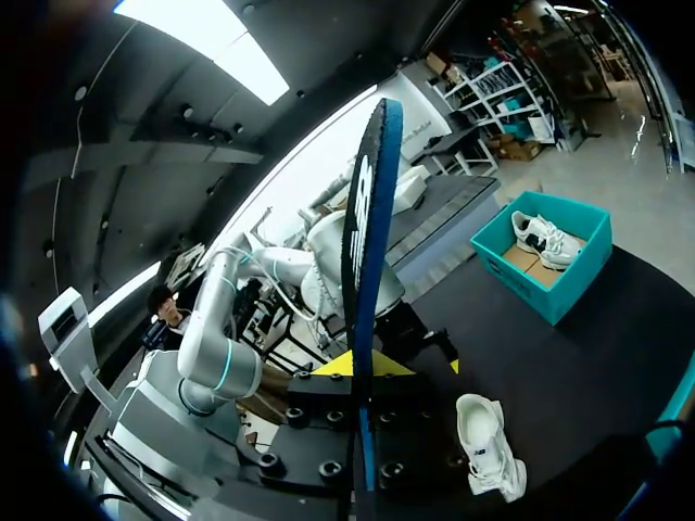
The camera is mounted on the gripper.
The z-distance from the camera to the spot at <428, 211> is 155 cm.
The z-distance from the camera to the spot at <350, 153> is 422 cm.
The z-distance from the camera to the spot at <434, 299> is 83 cm.
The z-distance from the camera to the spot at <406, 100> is 382 cm.
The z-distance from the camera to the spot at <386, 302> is 37 cm.
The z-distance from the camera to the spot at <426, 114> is 391 cm.
